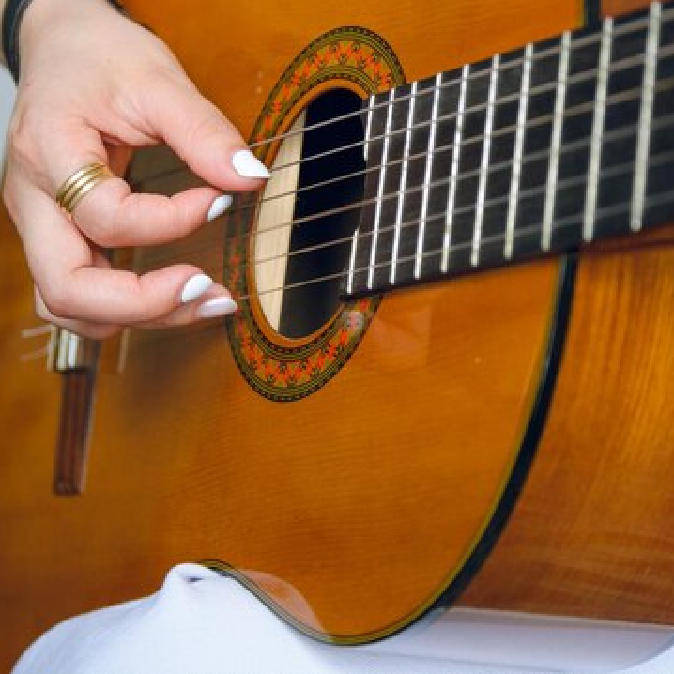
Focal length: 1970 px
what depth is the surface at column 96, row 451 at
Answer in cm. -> 72.9 cm.
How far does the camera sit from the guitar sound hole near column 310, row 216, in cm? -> 64.0 cm.
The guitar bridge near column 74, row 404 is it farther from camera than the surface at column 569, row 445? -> Yes.
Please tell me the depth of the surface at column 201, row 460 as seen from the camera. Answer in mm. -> 670 mm.
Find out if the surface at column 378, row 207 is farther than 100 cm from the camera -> No.
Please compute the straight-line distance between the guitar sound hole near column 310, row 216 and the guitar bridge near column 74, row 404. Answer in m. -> 0.162 m.
